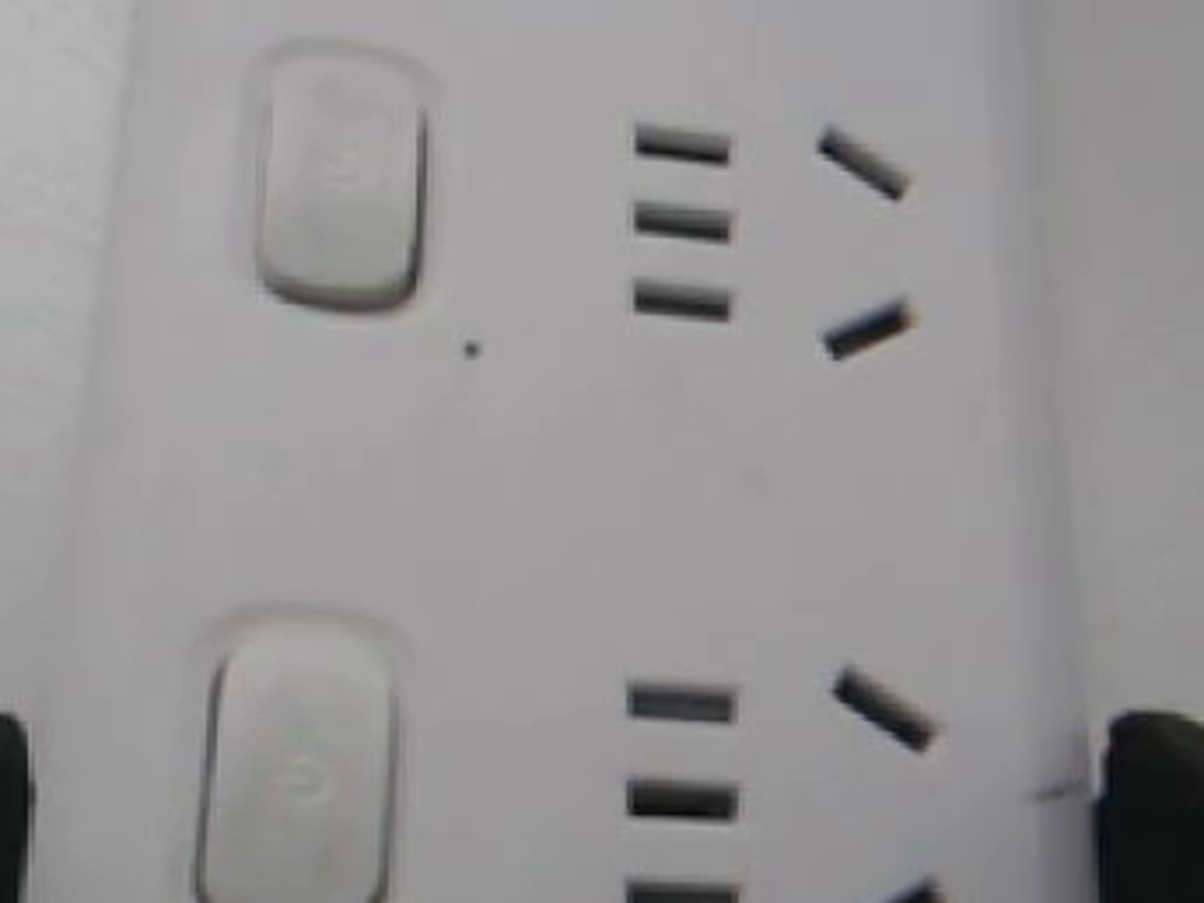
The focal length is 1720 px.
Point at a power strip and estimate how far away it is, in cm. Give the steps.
Position in the image: (561, 498)
Endpoints: (71, 526), (1065, 526)
Size in pixels = 1065 − 71 = 994 px
True size ≈ 7.0 cm
Distance from the camera = focal length × true size / size in pixels = 1720 × 7.0 / 994 = 12.1 cm
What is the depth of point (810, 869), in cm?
11.2
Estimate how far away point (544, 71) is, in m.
0.127
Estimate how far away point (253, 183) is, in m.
0.120
